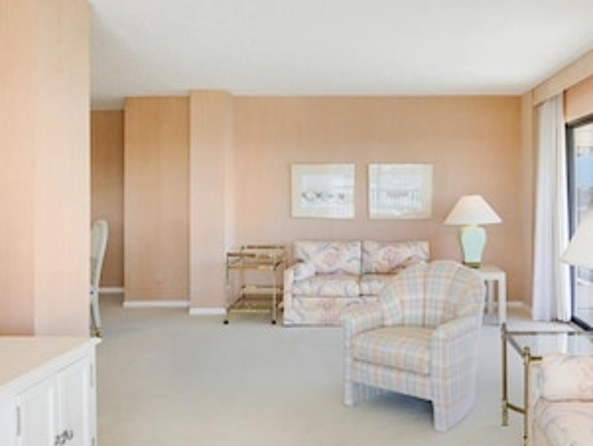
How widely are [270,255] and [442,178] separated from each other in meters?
2.23

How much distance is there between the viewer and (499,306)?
5114 millimetres

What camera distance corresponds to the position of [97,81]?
5454 millimetres

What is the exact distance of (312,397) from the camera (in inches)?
135

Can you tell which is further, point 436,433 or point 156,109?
point 156,109

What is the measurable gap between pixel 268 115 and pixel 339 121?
34.3 inches

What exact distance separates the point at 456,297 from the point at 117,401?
232 centimetres

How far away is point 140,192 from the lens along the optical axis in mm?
6543

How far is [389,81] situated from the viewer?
5.07 m

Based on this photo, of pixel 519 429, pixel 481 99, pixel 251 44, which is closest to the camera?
pixel 519 429

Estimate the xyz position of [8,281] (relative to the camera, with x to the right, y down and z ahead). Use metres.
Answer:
(-1.41, 0.28, 2.80)

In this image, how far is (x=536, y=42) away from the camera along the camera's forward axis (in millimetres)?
3493

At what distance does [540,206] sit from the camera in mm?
4957

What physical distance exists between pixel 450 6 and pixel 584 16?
2.97 feet

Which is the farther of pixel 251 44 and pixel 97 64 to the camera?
pixel 97 64

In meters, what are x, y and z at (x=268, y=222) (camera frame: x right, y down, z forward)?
(-0.29, -0.03, 6.28)

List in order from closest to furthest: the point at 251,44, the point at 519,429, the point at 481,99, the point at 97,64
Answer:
the point at 519,429, the point at 251,44, the point at 97,64, the point at 481,99

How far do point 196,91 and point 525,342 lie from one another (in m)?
4.54

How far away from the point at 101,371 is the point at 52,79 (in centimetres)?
228

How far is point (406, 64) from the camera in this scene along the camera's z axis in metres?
4.31

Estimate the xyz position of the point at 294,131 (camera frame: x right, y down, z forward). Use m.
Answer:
(0.02, -1.13, 6.13)

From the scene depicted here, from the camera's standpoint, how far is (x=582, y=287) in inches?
178

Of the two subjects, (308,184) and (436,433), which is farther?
(308,184)
